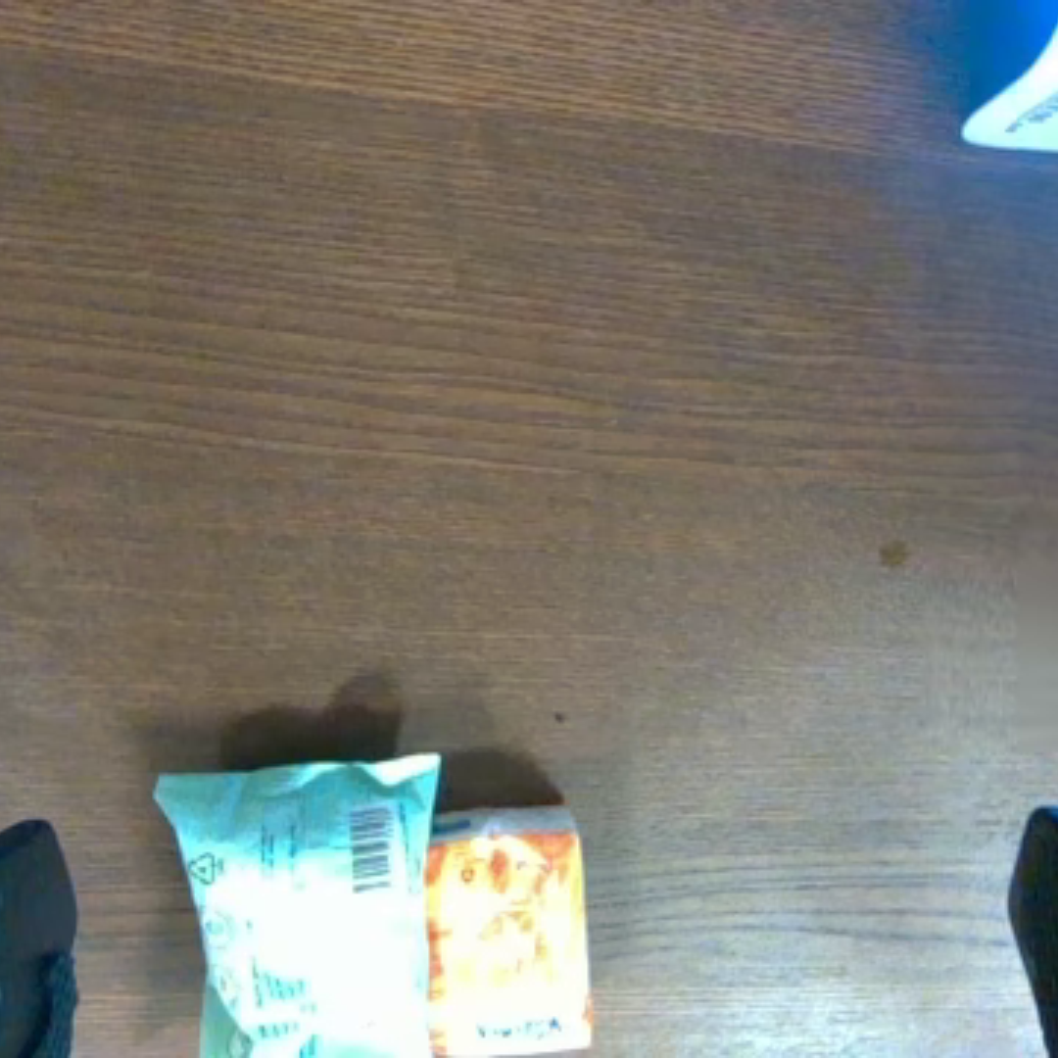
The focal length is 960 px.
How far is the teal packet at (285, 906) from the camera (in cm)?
27.2
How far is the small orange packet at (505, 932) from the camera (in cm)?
30.2
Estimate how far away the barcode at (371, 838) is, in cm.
26.6
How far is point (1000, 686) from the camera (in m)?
0.333
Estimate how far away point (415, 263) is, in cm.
28.3
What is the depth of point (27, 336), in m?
0.271
